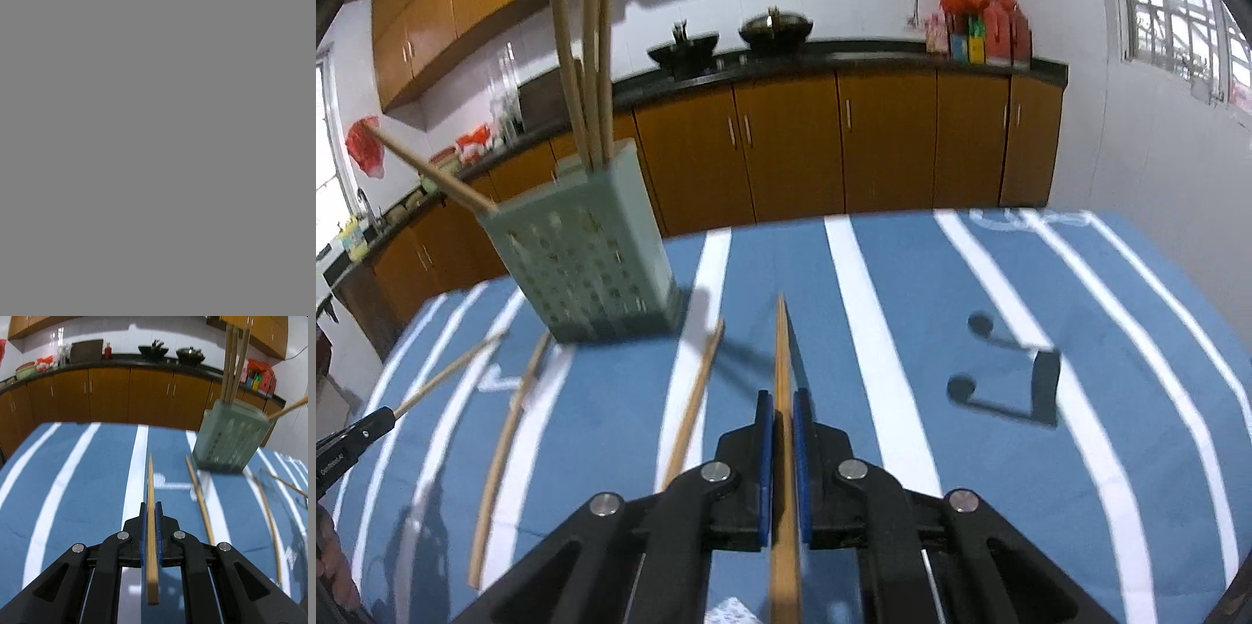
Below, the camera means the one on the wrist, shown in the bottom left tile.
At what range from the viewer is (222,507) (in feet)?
0.746

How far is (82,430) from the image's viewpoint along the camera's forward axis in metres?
0.338

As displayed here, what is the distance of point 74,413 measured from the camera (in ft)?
4.048

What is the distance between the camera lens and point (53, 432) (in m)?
0.322

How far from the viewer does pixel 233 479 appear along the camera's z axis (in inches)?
11.12

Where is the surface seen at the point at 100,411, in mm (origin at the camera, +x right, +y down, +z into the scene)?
(-518, -567, 1272)

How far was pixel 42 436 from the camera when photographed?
306mm

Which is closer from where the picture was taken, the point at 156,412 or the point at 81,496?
the point at 81,496

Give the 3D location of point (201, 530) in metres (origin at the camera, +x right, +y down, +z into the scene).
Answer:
(0.071, 0.088, 0.193)

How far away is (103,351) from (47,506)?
73.32 inches

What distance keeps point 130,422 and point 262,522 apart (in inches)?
54.68

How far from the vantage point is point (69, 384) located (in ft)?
3.342

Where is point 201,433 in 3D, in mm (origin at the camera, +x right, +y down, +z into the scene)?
(92, -70, 263)

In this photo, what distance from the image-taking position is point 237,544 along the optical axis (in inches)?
6.94

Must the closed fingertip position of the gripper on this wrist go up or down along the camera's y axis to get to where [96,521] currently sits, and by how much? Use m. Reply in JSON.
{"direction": "down", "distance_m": 0.037}

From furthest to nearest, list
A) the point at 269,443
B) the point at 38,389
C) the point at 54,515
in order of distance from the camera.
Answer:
1. the point at 269,443
2. the point at 38,389
3. the point at 54,515

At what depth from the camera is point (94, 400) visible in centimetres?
118.0

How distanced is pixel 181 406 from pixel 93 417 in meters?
0.876

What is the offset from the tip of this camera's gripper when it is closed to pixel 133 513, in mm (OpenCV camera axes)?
(-26, 28, 71)

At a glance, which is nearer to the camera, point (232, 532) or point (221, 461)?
point (232, 532)

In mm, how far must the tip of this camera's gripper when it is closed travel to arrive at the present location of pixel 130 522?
40

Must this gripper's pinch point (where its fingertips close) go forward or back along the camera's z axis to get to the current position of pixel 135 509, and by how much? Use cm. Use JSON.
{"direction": "forward", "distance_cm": 7.6}

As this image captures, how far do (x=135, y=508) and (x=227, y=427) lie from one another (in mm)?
198

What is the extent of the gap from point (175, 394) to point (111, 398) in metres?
0.583

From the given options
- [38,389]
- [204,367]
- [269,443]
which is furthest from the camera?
[269,443]

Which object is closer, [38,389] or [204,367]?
[38,389]

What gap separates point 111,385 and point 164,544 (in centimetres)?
135.4
